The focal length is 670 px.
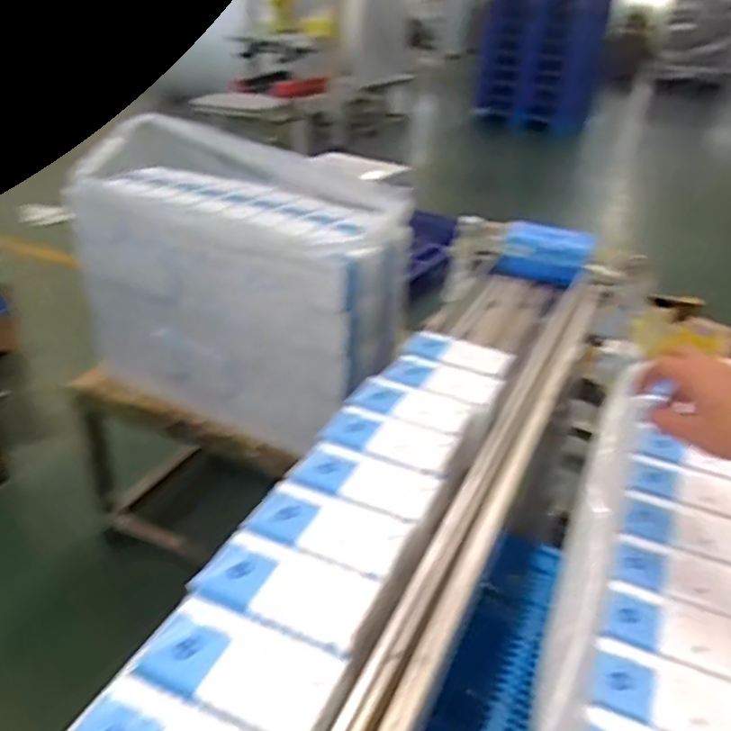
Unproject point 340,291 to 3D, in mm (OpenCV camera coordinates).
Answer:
(-41, -123, 1113)

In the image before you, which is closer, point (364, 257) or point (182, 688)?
point (182, 688)

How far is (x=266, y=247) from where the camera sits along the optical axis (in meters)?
1.136

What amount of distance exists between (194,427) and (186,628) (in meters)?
1.034

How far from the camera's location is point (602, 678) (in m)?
0.461

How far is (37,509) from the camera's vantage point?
1.913 meters

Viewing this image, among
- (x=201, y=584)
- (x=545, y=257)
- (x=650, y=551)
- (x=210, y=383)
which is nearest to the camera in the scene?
(x=201, y=584)

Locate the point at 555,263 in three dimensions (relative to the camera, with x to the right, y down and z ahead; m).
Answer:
(0.354, -0.191, 1.252)

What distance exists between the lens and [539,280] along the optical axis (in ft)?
4.185

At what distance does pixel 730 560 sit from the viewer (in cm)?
56.8

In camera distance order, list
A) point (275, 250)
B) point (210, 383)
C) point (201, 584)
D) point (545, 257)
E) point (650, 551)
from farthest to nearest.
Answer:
point (210, 383), point (545, 257), point (275, 250), point (650, 551), point (201, 584)

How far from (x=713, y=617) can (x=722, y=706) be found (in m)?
0.082

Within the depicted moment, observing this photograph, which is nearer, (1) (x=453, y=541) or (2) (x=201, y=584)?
(2) (x=201, y=584)

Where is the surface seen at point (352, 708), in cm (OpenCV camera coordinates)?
(-0.8, 21.6, 42.1)

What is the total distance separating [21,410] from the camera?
250.5 cm

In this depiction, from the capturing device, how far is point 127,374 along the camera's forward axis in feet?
4.746

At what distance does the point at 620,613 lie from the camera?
0.516 m

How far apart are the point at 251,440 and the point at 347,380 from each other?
0.980 feet

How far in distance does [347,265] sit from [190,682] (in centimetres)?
80.1

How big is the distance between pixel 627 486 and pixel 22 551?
1824 millimetres

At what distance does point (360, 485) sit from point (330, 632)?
0.150m

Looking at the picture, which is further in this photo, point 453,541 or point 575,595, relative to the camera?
point 453,541

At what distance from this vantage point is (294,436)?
133.8cm
